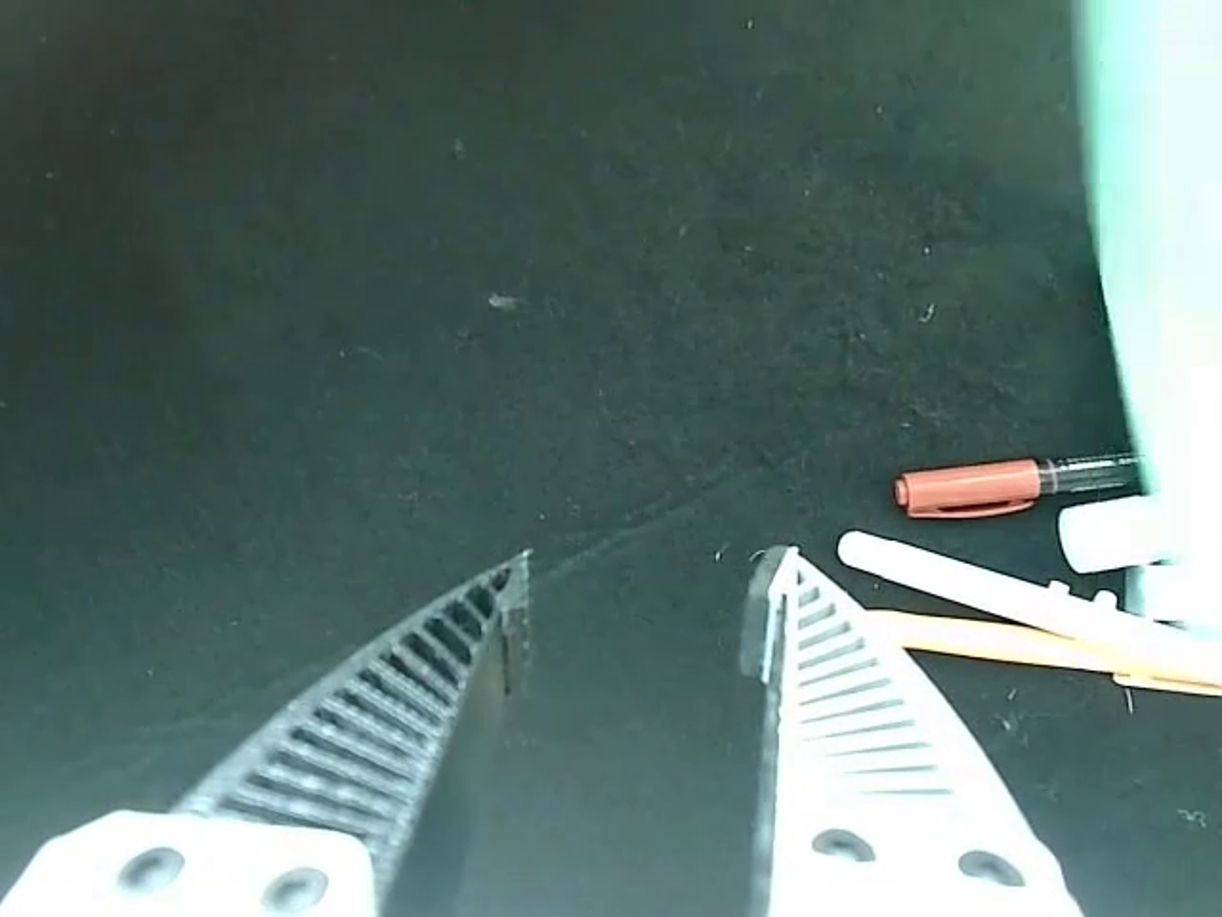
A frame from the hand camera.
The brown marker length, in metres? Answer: around 0.07 meters
